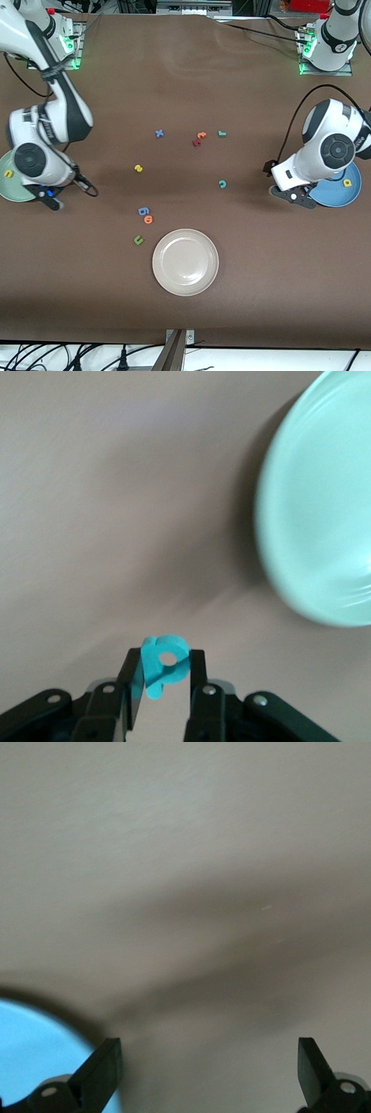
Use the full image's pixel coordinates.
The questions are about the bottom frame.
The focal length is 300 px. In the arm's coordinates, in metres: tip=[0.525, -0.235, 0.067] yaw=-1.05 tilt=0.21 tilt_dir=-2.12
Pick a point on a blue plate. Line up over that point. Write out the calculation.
Blue plate: at (18, 1052)
Where the gripper would land: (206, 984)
Gap right in the image ~ -0.146 m
Gap up in the image ~ -0.043 m
Image right, in the arm's axes = (cos(yaw), sin(yaw)) = (cos(-1.05), sin(-1.05)) = (0.498, -0.867)
Image up, in the arm's axes = (-sin(yaw), cos(yaw)) = (0.867, 0.498)
Move = gap right * image right + gap up * image up = -0.146 * (0.498, -0.867) + (-0.043) * (0.867, 0.498) = (-0.110, 0.105) m
Goal = tip + move = (0.525, -0.235) + (-0.110, 0.105) = (0.415, -0.130) m
Length of the move = sqrt((-0.110)**2 + 0.105**2) = 0.152 m
Lined up before the move (within 0.02 m)? 0.152 >= 0.02, so no
